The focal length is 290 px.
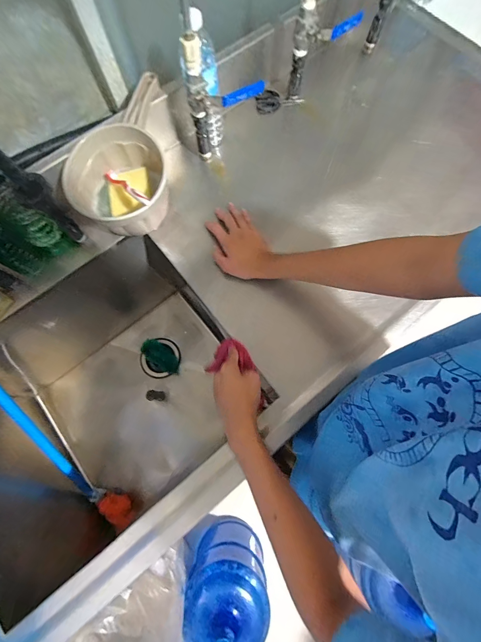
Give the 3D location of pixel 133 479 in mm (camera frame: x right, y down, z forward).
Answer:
(-299, 440, 799)

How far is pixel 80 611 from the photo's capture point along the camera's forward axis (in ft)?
1.347

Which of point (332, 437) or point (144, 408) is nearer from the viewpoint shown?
point (332, 437)

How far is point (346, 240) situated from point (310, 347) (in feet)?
0.735

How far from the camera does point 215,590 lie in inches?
32.26

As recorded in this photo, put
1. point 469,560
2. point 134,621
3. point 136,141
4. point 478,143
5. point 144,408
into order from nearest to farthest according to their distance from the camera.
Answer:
point 469,560
point 136,141
point 134,621
point 478,143
point 144,408

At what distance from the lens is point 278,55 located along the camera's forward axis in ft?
2.059

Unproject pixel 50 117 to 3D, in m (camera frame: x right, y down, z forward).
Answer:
(-0.367, -0.393, 0.554)

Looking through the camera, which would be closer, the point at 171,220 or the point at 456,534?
the point at 456,534

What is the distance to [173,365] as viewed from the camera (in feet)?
2.776

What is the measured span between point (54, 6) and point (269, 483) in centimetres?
77.4

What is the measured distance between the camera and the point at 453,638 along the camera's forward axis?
0.554 ft

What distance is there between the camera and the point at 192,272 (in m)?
0.542

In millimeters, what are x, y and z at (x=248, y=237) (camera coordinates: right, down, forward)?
(14, -153, 527)

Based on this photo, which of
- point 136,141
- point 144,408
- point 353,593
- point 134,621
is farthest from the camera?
point 144,408

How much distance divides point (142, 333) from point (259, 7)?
81.4 cm

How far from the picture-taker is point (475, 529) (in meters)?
0.175

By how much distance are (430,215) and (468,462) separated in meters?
0.536

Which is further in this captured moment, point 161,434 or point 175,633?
point 161,434

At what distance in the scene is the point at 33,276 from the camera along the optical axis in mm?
549

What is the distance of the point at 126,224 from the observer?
500 millimetres

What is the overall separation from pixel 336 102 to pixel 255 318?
685mm

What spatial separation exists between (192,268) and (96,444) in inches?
24.17
